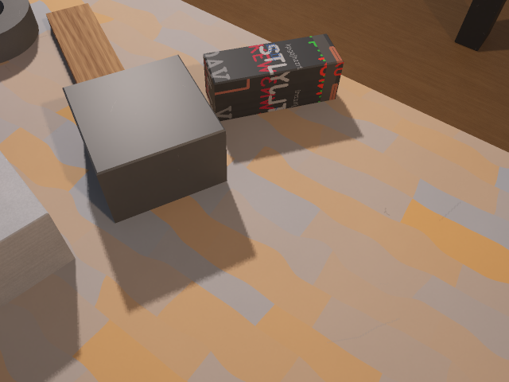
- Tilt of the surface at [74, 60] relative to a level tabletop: 0 degrees
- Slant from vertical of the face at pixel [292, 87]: 0 degrees
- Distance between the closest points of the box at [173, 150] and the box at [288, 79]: 1.2cm
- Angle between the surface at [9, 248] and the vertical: 0 degrees
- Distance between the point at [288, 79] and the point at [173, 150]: 8.9cm
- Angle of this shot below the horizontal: 54 degrees
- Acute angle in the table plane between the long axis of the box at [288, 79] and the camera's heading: 71 degrees
